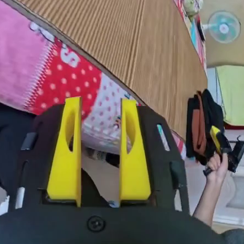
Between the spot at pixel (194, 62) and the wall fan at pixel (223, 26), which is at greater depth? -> the wall fan at pixel (223, 26)
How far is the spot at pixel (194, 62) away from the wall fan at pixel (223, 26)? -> 706 mm
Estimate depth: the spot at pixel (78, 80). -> 230 mm
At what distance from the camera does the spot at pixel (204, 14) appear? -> 1288 mm
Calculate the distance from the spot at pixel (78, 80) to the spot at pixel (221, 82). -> 2171 mm
